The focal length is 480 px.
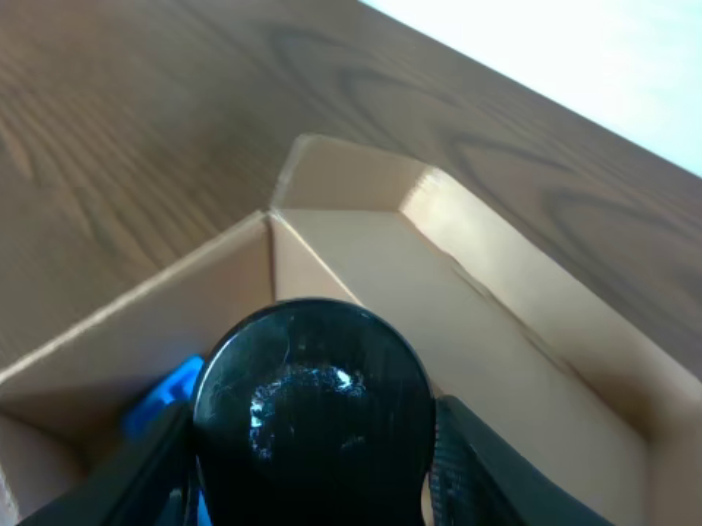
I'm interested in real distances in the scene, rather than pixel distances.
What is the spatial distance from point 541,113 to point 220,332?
0.329 metres

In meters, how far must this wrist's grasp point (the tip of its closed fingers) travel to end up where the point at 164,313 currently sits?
0.135

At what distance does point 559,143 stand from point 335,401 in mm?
378

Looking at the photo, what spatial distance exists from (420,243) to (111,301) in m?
0.195

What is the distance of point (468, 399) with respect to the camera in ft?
0.594

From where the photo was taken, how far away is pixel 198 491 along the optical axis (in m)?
0.093

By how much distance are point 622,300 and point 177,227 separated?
0.303 m

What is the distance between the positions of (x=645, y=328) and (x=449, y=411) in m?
0.284

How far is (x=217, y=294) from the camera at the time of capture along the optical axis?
22.6 cm

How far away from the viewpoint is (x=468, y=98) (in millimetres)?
418

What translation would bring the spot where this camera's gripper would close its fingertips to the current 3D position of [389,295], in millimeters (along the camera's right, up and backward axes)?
(24, 20, -117)

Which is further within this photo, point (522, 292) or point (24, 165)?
point (24, 165)

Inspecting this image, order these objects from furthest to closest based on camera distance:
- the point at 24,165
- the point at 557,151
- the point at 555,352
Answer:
the point at 557,151 > the point at 24,165 > the point at 555,352

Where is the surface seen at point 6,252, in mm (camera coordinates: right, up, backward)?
(-228, 7, -296)

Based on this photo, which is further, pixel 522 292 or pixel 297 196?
pixel 522 292

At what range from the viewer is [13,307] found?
0.911ft

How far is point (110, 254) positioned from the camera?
0.303 meters

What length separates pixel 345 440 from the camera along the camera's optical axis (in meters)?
0.085

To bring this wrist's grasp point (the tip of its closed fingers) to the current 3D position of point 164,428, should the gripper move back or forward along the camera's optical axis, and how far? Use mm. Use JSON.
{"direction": "back", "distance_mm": 17}

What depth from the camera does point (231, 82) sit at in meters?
0.400

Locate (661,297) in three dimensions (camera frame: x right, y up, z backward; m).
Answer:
(0.207, -0.023, -0.330)

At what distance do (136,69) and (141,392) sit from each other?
29.5 cm

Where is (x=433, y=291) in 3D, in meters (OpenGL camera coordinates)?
(0.041, -0.015, -0.245)

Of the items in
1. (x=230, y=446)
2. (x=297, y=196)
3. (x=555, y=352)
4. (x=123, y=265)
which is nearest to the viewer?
(x=230, y=446)

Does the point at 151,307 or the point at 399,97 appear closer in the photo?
the point at 151,307

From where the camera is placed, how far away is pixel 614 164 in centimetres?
39.2

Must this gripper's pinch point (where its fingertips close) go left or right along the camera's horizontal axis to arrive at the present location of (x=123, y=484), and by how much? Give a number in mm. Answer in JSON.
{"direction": "left", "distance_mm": 24}
